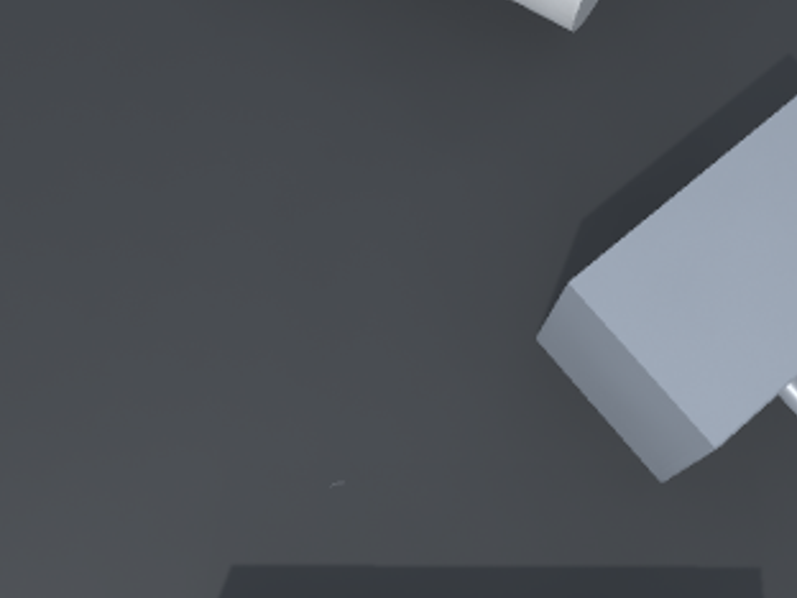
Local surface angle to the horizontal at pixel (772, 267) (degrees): 0
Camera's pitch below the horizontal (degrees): 74
